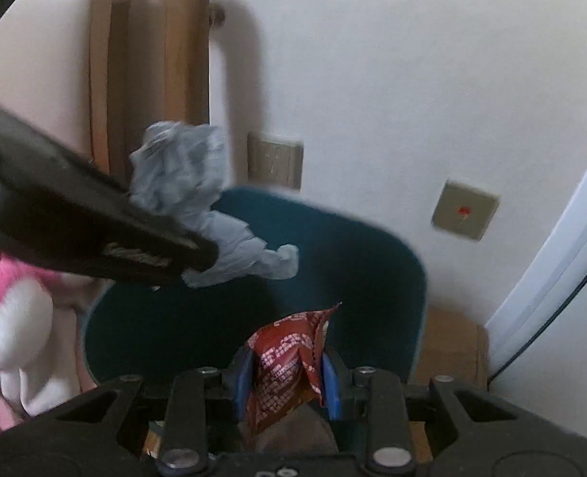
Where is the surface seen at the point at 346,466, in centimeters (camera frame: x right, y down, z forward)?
(1.0, 3.9, 5.2)

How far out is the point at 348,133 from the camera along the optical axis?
50.1 cm

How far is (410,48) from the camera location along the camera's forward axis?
390mm

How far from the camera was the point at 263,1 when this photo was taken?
0.40 meters

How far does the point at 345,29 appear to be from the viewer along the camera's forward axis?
0.40 meters

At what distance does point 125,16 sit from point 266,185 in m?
0.36

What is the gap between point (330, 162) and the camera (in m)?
0.54

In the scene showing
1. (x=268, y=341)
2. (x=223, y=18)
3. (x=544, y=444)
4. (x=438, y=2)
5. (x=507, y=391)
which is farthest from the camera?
(x=507, y=391)

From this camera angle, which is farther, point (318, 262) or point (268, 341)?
point (318, 262)

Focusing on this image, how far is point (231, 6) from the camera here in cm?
41.0

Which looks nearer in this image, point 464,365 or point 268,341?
point 268,341

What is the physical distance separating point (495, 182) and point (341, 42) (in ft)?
0.96

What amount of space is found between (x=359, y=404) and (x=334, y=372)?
0.02 metres

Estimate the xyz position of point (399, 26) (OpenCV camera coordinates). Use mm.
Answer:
(133, -265, 375)

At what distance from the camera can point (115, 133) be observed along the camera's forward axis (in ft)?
1.63

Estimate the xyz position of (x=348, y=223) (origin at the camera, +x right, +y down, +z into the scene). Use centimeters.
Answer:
(5.3, -1.5, 34.1)

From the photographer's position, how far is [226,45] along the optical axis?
454mm

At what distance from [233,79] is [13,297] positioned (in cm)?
42.1

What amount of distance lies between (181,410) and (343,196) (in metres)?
0.53

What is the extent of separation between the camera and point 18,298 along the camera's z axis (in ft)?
1.09

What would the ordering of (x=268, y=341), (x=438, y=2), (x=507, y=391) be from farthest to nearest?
(x=507, y=391)
(x=438, y=2)
(x=268, y=341)

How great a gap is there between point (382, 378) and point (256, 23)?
1.555 feet

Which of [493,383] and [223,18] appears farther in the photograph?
[493,383]
